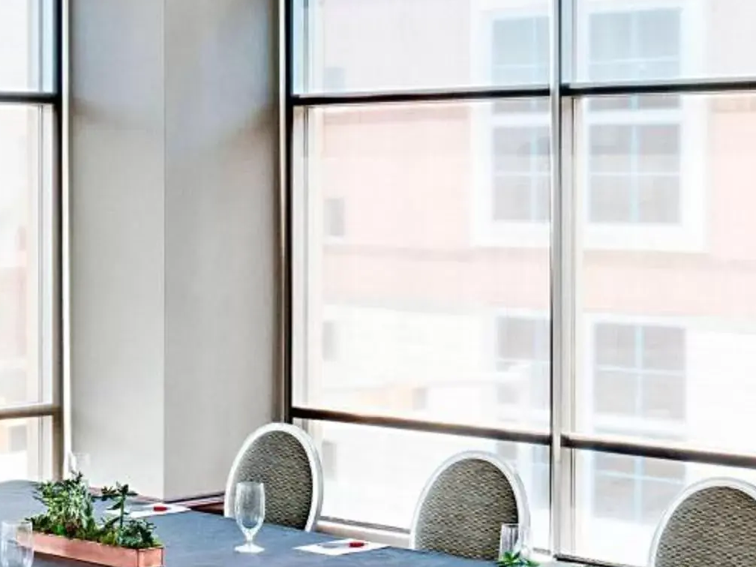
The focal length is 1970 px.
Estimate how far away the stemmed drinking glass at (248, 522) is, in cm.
518.4
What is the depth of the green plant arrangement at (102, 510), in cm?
523.8
